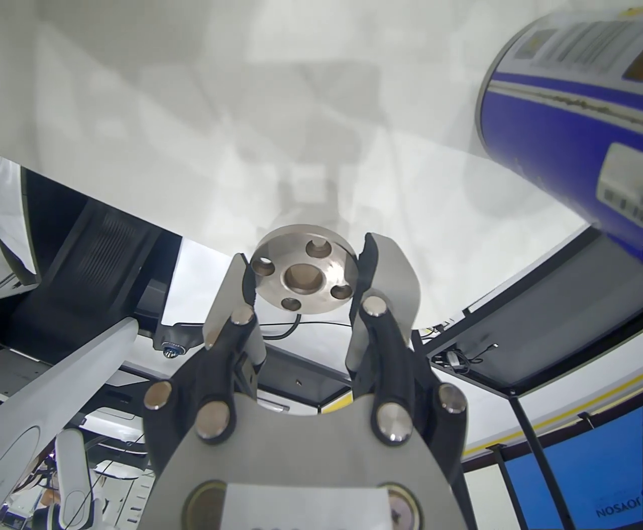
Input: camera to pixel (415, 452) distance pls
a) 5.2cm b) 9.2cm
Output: a
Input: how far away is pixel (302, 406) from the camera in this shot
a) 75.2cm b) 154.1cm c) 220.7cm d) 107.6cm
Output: b
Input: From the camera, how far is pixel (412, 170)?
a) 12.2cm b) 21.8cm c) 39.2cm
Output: a
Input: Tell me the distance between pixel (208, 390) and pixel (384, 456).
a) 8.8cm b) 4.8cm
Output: b
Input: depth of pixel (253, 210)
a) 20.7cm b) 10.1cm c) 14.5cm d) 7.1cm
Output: c
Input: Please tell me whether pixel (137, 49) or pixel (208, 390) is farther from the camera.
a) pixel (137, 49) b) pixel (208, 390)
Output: a
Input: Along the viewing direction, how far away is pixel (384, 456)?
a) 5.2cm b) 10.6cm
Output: a
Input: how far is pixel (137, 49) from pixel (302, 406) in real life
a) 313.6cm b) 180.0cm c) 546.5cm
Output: b
